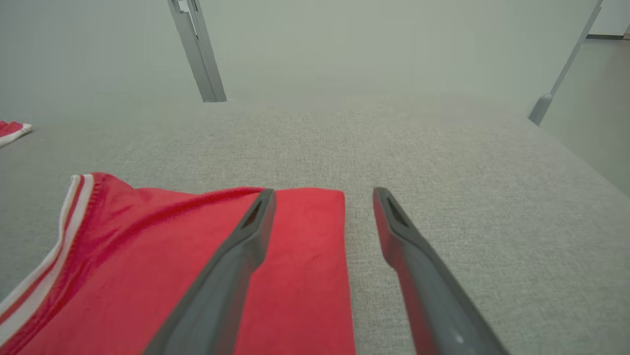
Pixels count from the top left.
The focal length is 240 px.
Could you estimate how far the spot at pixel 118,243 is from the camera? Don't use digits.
Six inches
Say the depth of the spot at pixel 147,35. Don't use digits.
Twenty-four inches
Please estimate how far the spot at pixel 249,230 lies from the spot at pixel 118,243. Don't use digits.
Six inches
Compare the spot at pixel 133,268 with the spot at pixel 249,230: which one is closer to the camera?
The spot at pixel 249,230
